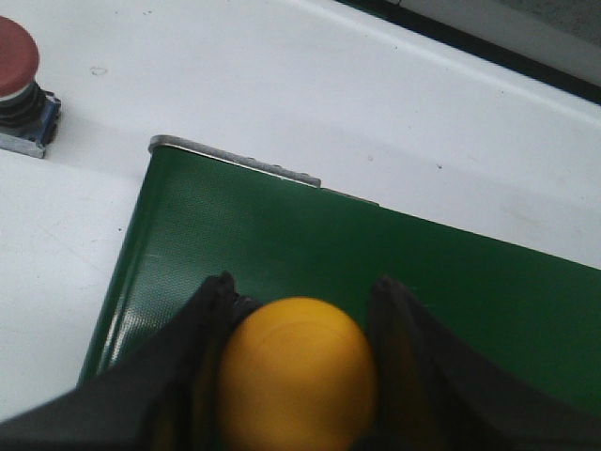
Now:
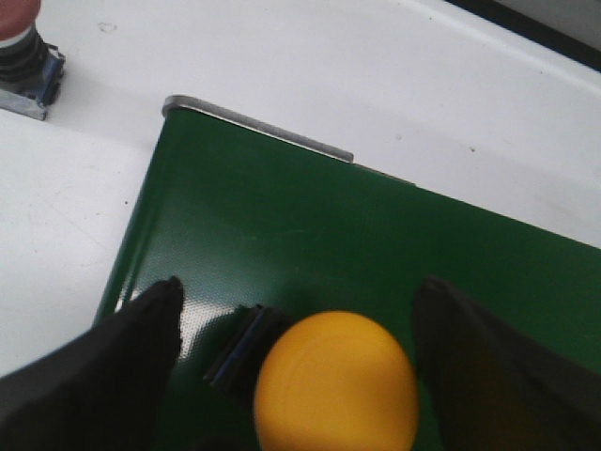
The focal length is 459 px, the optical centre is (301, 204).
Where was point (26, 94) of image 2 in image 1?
[27, 137]
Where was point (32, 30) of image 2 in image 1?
[31, 84]
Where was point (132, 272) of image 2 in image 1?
[125, 292]
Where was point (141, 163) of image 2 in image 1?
[132, 192]
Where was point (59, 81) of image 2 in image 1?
[56, 122]
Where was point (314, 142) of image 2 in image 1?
[284, 170]
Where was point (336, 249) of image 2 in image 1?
[307, 265]
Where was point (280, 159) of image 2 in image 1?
[254, 187]
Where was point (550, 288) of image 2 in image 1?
[504, 292]
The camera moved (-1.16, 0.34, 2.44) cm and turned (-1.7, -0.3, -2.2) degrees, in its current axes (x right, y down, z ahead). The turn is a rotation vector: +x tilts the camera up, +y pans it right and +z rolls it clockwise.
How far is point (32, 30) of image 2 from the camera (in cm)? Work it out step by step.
Match in image 1: (31, 84)
Lens distortion: small
Corrected for the turn = (31, 84) rotated by (1.7, 0.3, 2.2) degrees = (37, 59)
Parallax in y = 59 - 30 = 29 px
Pixels from centre = 59 - 204 = -145 px
Depth = (focal length · move down - pixels from centre · move ahead) / parallax = (459 · 0.34 - (-145) · 2.44) / 29 = (156.06 - (-353.8)) / 29 = 509.86 / 29 = 17.6 cm
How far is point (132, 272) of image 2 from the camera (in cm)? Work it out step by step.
Match in image 1: (125, 292)
Lens distortion: small
Corrected for the turn = (125, 292) rotated by (1.7, 0.3, 2.2) degrees = (126, 271)
Parallax in x = 126 - 132 = -6 px, too small to triangulate
Depth by eye ≈ 16.4 cm
